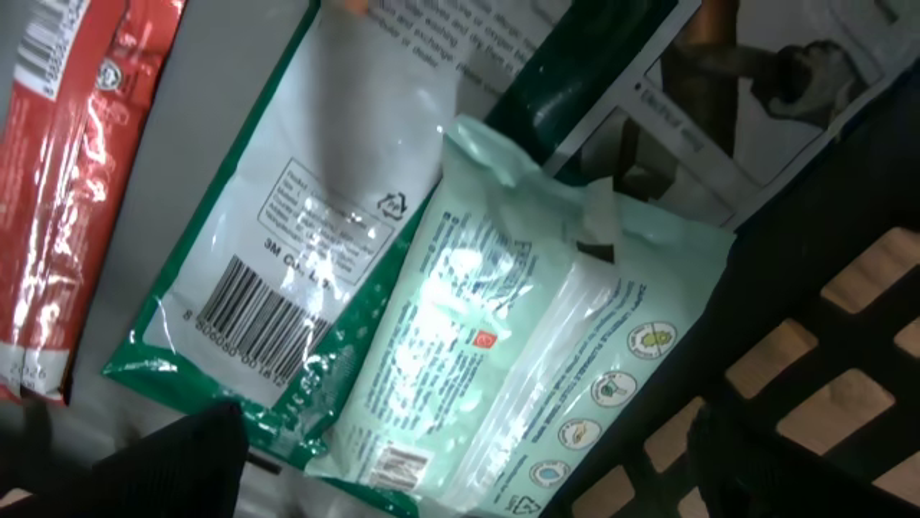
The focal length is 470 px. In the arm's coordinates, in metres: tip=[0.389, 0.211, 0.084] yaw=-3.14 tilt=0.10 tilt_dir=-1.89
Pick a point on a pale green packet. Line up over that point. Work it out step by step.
Pale green packet: at (532, 317)
Going straight down, the gripper lands at: (457, 348)
Offset right in the image ≈ 0.018 m
Offset up in the image ≈ 0.010 m
Image right, in the arm's axes = (cos(yaw), sin(yaw)) = (cos(-3.14), sin(-3.14)) = (-1.000, -0.002)
Image up, in the arm's axes = (-sin(yaw), cos(yaw)) = (0.002, -1.000)
Move = offset right × image right + offset up × image up = 0.018 × (-1.000, -0.002) + 0.010 × (0.002, -1.000) = (-0.018, -0.010) m
Goal = tip + move = (0.389, 0.211) + (-0.018, -0.010) = (0.371, 0.201) m
Length of the move = √((-0.018)² + (-0.010)²) = 0.021 m
Lined up before the move (within 0.02 m)? 0.021 ≥ 0.02, so no
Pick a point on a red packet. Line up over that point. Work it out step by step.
Red packet: at (72, 158)
Going straight down, the gripper lands at: (457, 348)
Offset right in the image ≈ -0.107 m
Offset up in the image ≈ 0.044 m
Image right, in the arm's axes = (cos(yaw), sin(yaw)) = (cos(-3.14), sin(-3.14)) = (-1.000, -0.002)
Image up, in the arm's axes = (-sin(yaw), cos(yaw)) = (0.002, -1.000)
Move = offset right × image right + offset up × image up = -0.107 × (-1.000, -0.002) + 0.044 × (0.002, -1.000) = (0.107, -0.044) m
Goal = tip + move = (0.389, 0.211) + (0.107, -0.044) = (0.496, 0.167) m
Length of the move = √(0.107² + (-0.044)²) = 0.116 m
Lined up before the move (within 0.02 m)? 0.116 ≥ 0.02, so no
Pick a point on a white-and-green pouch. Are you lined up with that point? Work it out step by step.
White-and-green pouch: at (288, 216)
Going straight down, the gripper lands at: (457, 348)
Offset right in the image ≈ -0.049 m
Offset up in the image ≈ 0.028 m
Image right, in the arm's axes = (cos(yaw), sin(yaw)) = (cos(-3.14), sin(-3.14)) = (-1.000, -0.002)
Image up, in the arm's axes = (-sin(yaw), cos(yaw)) = (0.002, -1.000)
Move = offset right × image right + offset up × image up = -0.049 × (-1.000, -0.002) + 0.028 × (0.002, -1.000) = (0.049, -0.028) m
Goal = tip + move = (0.389, 0.211) + (0.049, -0.028) = (0.438, 0.183) m
Length of the move = √(0.049² + (-0.028)²) = 0.056 m
Lined up (within 0.02 m)? 0.056 ≥ 0.02, so no
